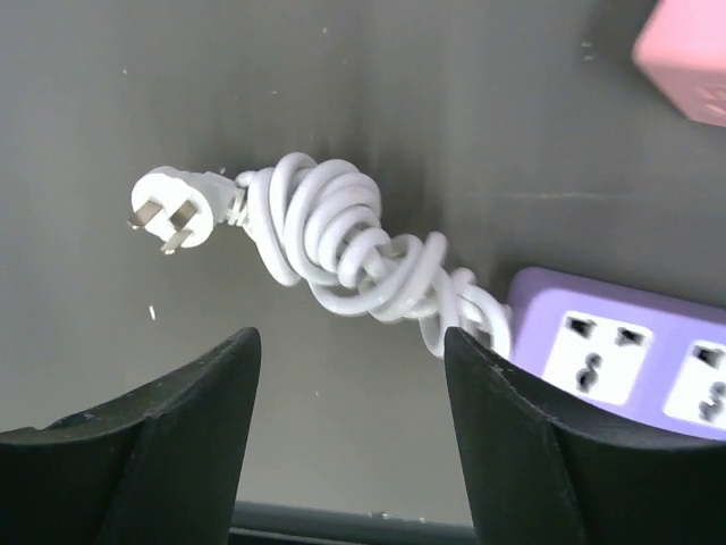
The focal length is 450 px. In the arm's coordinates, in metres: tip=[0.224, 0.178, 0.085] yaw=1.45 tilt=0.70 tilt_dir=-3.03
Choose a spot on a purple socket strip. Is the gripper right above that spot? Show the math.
Purple socket strip: at (613, 363)
Spot straight below the gripper: (366, 313)
Offset right in the picture ~ 0.098 m
Offset up in the picture ~ -0.018 m
Picture right, in the arm's axes = (cos(yaw), sin(yaw)) = (cos(1.45), sin(1.45)) = (0.121, 0.993)
Picture up, in the arm's axes = (-sin(yaw), cos(yaw)) = (-0.993, 0.121)
Move = offset right * picture right + offset up * picture up = 0.098 * (0.121, 0.993) + (-0.018) * (-0.993, 0.121) = (0.030, 0.095) m
Goal = tip + move = (0.224, 0.178) + (0.030, 0.095) = (0.254, 0.273) m
Distance to move = sqrt(0.030**2 + 0.095**2) = 0.100 m
Lined up (within 0.02 m)? 0.100 >= 0.02, so no
